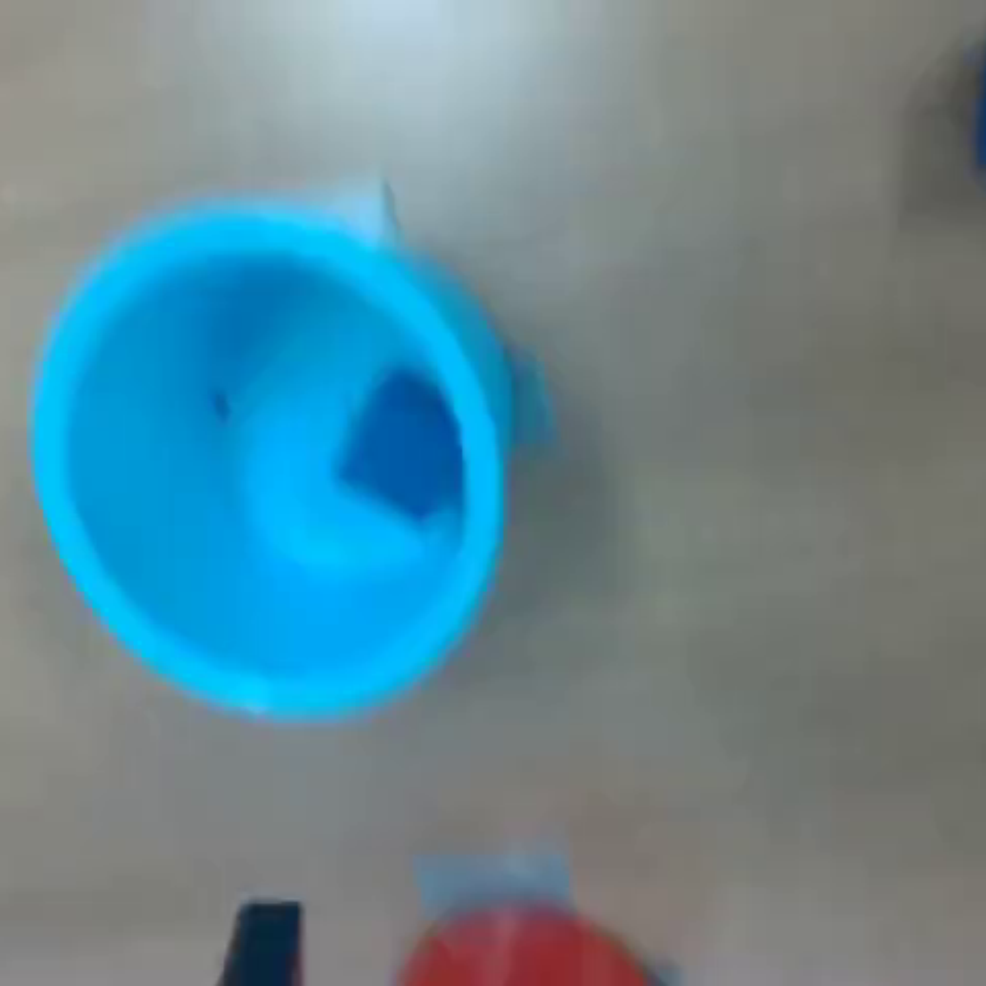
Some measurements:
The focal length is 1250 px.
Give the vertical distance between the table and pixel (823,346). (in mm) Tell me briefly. Measured up from the table, pixel (823,346) is at 0 mm.
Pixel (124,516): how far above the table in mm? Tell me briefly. Pixel (124,516) is 54 mm above the table.
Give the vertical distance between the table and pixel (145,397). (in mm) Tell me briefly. Pixel (145,397) is 39 mm above the table.
